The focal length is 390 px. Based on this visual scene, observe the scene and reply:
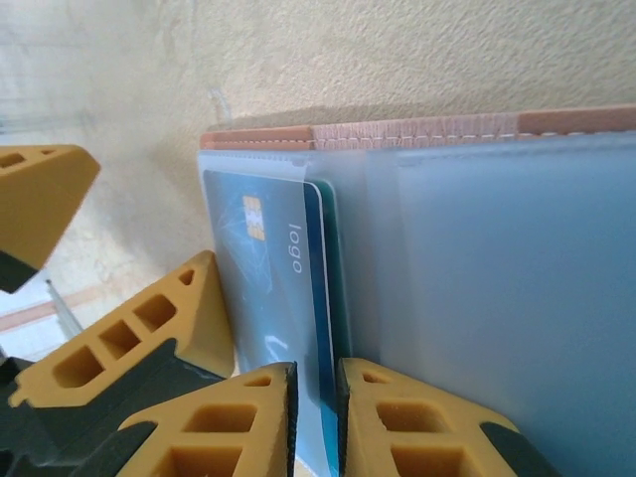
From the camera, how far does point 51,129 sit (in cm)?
30.5

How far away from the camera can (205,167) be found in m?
0.12

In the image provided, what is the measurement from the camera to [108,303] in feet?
1.05

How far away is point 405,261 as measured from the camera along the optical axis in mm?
73

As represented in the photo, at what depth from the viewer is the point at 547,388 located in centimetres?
6.2

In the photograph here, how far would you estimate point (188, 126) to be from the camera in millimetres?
139

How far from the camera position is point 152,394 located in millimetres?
102

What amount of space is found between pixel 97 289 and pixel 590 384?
367 mm

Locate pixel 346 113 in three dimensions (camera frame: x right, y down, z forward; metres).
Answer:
(0.007, -0.027, 0.085)

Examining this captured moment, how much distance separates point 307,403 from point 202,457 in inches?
1.81

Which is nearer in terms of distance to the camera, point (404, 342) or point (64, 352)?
point (404, 342)

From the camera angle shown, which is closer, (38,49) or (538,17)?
(538,17)

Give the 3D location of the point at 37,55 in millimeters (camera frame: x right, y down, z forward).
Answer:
(-196, -127, 273)

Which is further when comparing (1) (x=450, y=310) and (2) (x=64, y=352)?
(2) (x=64, y=352)

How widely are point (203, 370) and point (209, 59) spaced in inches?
3.66

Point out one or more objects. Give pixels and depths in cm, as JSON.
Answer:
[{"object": "translucent pockets", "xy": [497, 298], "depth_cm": 6.3}, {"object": "teal card", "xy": [336, 268], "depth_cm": 8.5}, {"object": "blue card", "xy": [268, 288], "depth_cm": 10.4}]

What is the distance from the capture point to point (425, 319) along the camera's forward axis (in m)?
0.07

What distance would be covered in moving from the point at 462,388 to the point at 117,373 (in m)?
0.08
